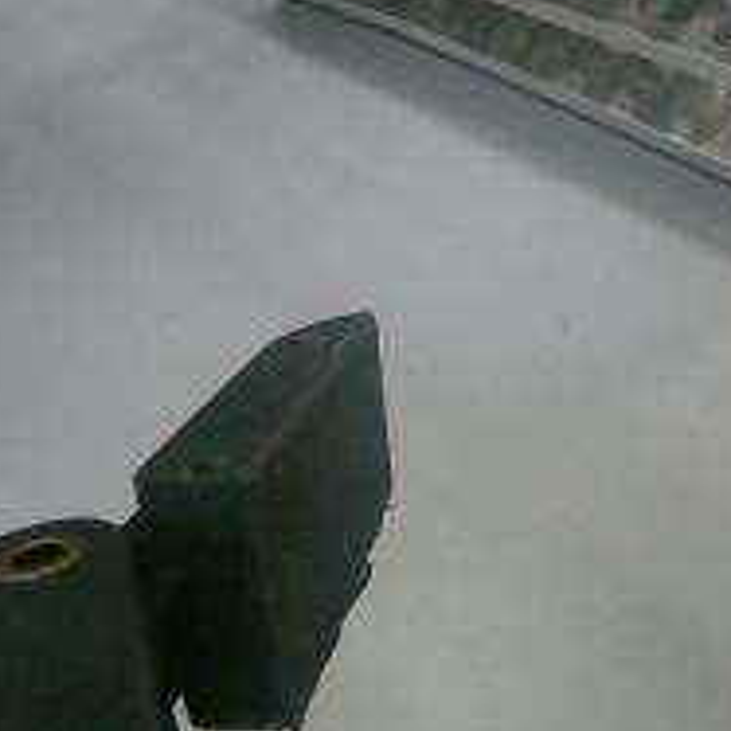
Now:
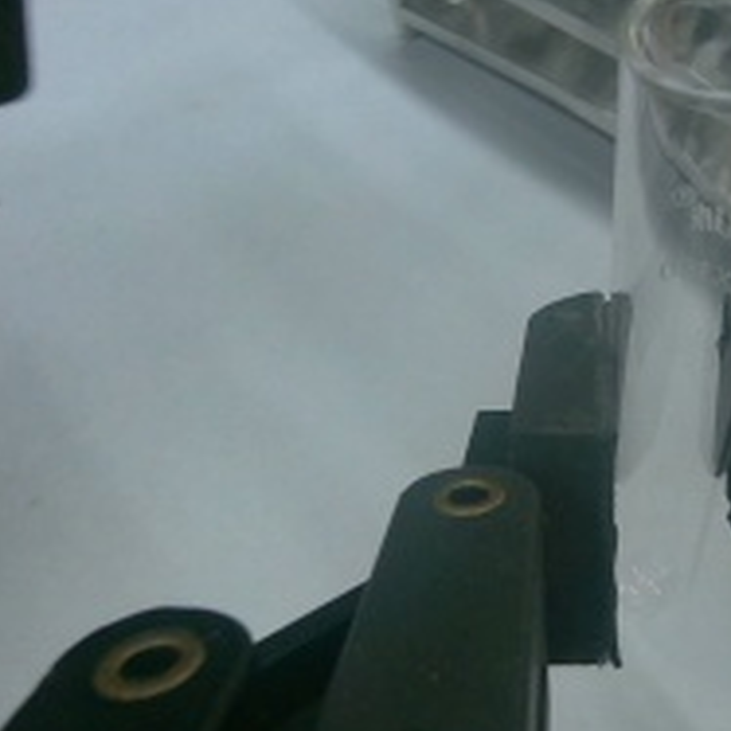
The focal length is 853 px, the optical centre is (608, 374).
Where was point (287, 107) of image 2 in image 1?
[182, 70]
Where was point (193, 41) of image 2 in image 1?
[102, 29]
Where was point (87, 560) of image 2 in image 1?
[18, 416]
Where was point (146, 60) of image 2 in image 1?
[62, 49]
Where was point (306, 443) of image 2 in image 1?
[196, 313]
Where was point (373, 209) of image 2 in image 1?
[254, 137]
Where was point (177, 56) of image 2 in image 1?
[89, 43]
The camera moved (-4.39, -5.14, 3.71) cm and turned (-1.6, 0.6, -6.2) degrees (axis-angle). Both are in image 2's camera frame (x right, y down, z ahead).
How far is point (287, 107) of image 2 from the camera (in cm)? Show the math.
In image 1: (182, 70)
Lens distortion: small
Corrected for the turn = (182, 70) rotated by (1.6, -0.6, 6.2) degrees = (203, -4)
Disparity in y = -4 - 107 = -111 px
Pixels from centre = -4 - 374 = -378 px
Depth = (focal length * move down - pixels from centre * move ahead) / disparity = (853 * (-5.14) - (-378) * 3.71) / (-111) = (-4384.42 - (-1402.38)) / (-111) = -2982.04 / (-111) = 26.9 cm
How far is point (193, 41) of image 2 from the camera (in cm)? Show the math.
In image 1: (102, 29)
Lens distortion: small
Corrected for the turn = (102, 29) rotated by (1.6, -0.6, 6.2) degrees = (126, -56)
Disparity in y = -56 - 41 = -97 px
Pixels from centre = -56 - 374 = -430 px
Depth = (focal length * move down - pixels from centre * move ahead) / disparity = (853 * (-5.14) - (-430) * 3.71) / (-97) = (-4384.42 - (-1595.3)) / (-97) = -2789.12 / (-97) = 28.8 cm
